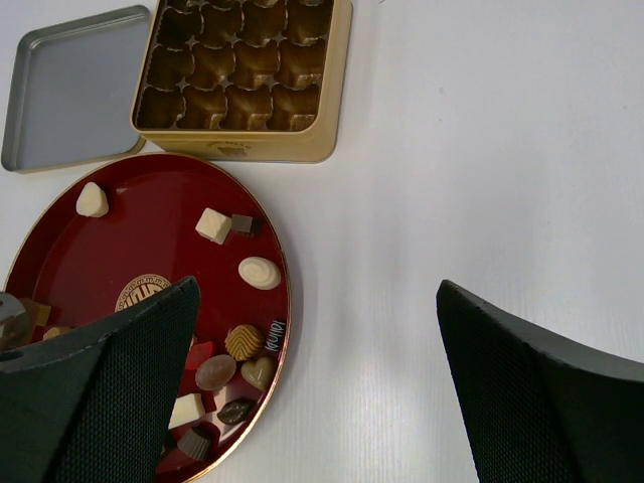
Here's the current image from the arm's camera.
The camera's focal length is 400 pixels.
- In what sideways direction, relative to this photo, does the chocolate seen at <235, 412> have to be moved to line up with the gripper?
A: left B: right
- B
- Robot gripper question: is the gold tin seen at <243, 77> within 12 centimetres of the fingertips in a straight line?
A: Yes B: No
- B
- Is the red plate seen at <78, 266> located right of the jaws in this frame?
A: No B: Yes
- A
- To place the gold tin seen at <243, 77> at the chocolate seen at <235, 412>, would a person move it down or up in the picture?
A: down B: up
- A
